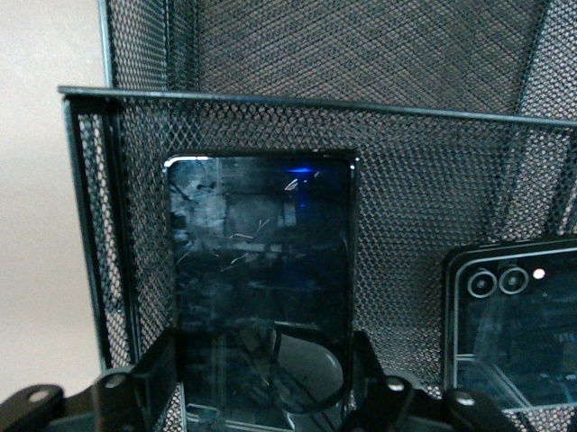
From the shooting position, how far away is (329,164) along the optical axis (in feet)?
0.403

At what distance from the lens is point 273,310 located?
141mm

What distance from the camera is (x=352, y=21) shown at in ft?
0.773

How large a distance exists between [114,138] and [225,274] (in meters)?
0.066

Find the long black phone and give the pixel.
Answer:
(261, 269)

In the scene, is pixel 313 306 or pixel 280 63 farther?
pixel 280 63

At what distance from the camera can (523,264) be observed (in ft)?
0.458

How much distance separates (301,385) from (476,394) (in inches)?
2.69

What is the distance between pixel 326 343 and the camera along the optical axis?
14.2cm

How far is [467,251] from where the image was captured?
5.62 inches

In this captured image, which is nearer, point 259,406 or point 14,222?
point 259,406

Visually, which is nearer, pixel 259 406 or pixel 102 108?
pixel 102 108

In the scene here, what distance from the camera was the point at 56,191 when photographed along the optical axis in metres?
0.265

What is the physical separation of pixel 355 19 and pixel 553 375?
233mm

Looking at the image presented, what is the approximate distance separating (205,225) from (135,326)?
0.219ft

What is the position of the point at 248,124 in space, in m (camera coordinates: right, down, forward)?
(-0.027, -0.059, 0.221)

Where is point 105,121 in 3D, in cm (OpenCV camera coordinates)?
(-6.3, -3.3, 11.8)

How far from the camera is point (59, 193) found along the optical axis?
266 mm

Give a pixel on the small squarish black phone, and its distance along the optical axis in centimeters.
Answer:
[515,323], 14.7 centimeters
